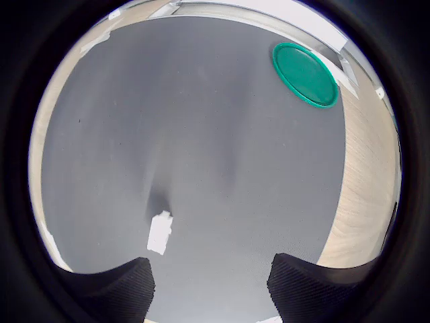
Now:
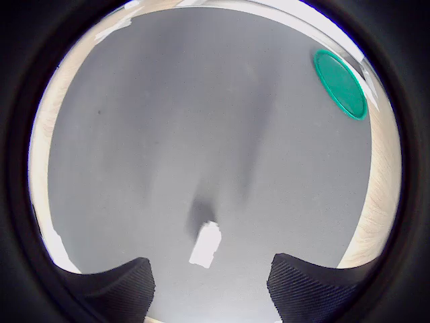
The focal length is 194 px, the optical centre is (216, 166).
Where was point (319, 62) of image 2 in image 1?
[278, 55]
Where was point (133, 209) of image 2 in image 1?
[104, 203]
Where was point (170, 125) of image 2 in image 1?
[132, 128]
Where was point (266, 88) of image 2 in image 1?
[216, 87]
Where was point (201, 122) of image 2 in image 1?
[157, 123]
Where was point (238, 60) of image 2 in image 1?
[192, 65]
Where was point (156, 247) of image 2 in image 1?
[125, 238]
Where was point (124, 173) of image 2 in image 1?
[97, 171]
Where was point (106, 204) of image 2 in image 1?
[85, 200]
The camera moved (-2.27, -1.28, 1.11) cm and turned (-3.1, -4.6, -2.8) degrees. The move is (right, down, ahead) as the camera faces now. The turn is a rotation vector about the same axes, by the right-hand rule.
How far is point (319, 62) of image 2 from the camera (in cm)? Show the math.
Match in image 1: (278, 55)
Lens distortion: too large to triangulate
Estimated depth ≈ 12.5 cm
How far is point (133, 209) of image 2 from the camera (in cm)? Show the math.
Match in image 1: (104, 203)
Lens distortion: too large to triangulate
Estimated depth ≈ 12.6 cm
